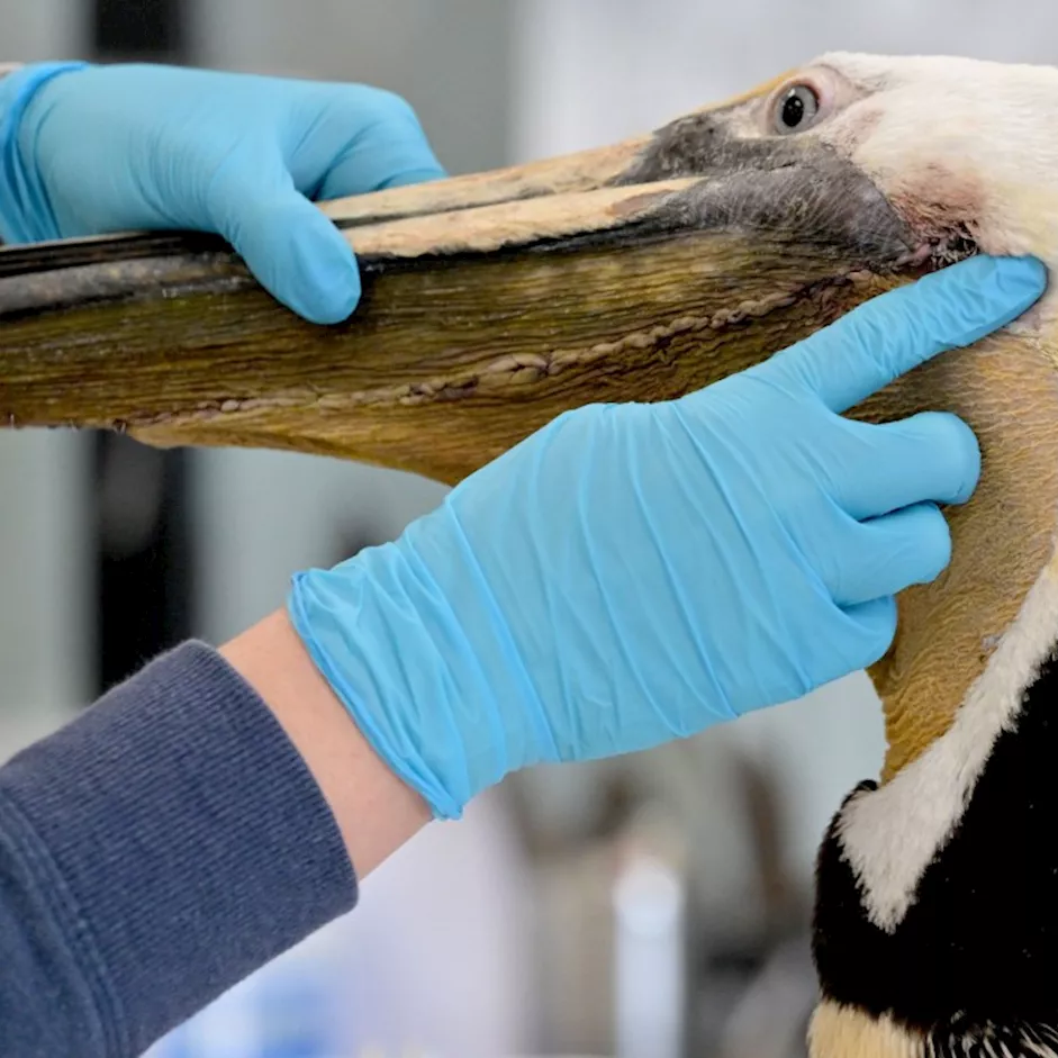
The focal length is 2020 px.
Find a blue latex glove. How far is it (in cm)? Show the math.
Location: (663, 558)
Endpoints: (353, 713), (1043, 281)
Size in the image = √((1043 - 353)² + (713 - 281)²) = 814 px
Real size ≈ 20.0 cm
Distance = focal length · real size / size in the image = 2020 · 20.0 / 814 = 49.6 cm
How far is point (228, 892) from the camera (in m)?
0.439
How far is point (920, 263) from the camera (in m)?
0.504
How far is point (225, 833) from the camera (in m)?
0.440
